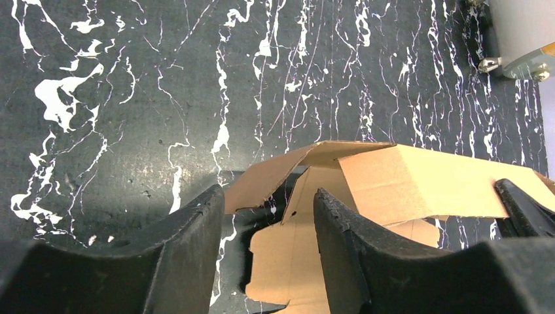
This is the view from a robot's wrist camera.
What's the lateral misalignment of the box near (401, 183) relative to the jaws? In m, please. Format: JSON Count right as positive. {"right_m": 0.075}
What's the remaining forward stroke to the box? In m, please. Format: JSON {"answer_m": 0.009}
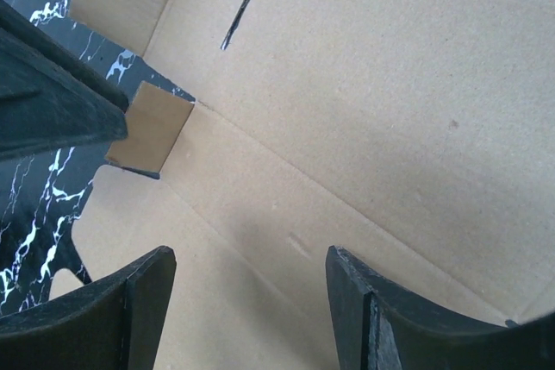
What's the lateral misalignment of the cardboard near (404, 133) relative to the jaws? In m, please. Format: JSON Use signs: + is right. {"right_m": 0.062}
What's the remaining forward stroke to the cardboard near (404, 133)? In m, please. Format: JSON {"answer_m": 0.034}
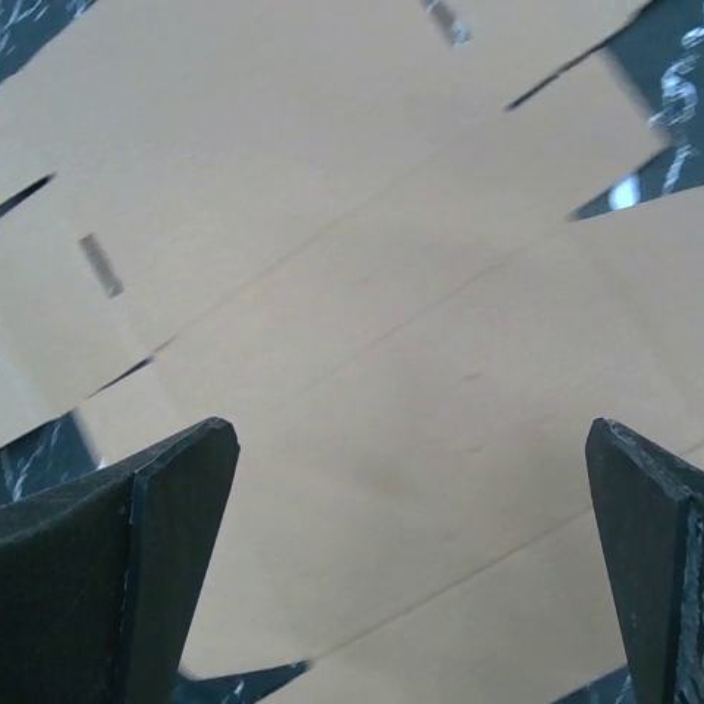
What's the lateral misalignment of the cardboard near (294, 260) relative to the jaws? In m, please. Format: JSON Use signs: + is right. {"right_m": -0.049}
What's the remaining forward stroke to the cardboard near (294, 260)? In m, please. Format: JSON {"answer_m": 0.112}
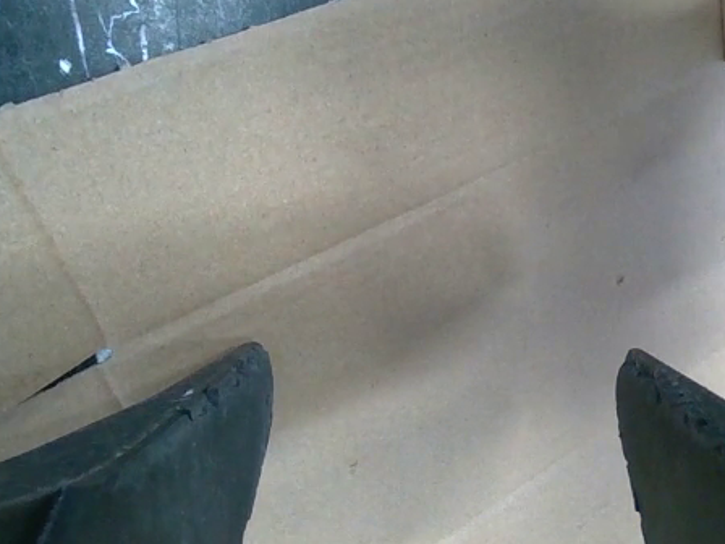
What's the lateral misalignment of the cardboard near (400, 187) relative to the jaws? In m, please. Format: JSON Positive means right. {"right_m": -0.009}
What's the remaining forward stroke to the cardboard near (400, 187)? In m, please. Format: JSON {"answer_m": 0.034}
